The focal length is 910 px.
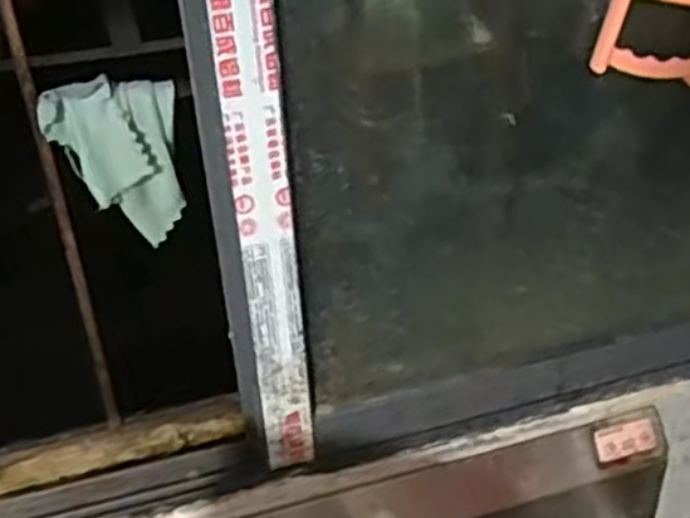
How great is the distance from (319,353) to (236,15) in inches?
12.31

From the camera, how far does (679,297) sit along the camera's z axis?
2.863ft

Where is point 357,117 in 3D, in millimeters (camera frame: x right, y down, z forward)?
(10, -107, 691)

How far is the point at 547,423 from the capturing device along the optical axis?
894mm

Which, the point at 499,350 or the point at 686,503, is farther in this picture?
the point at 686,503

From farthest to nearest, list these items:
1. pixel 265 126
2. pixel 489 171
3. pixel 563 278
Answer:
pixel 563 278, pixel 489 171, pixel 265 126

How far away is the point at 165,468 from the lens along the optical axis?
0.86 m

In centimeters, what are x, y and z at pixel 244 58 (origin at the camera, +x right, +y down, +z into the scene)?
(-6.8, -13.5, 61.7)

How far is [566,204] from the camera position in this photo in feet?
2.56

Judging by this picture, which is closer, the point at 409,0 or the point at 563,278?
the point at 409,0

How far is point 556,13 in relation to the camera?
0.69 m

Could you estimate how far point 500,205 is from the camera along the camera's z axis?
0.76 metres

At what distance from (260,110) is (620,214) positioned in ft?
1.18

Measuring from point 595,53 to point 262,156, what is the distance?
0.872 feet

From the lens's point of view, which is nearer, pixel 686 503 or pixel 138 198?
pixel 138 198

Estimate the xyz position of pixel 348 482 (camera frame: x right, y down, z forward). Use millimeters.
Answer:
(4, 205, 841)

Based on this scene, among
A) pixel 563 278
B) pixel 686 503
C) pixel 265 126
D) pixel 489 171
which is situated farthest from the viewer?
pixel 686 503

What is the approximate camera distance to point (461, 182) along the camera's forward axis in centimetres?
74.0

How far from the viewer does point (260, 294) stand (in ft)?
2.38

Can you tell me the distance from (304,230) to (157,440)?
1.053 feet

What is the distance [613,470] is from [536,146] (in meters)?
0.36

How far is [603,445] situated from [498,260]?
24.1 centimetres

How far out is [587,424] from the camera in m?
0.89
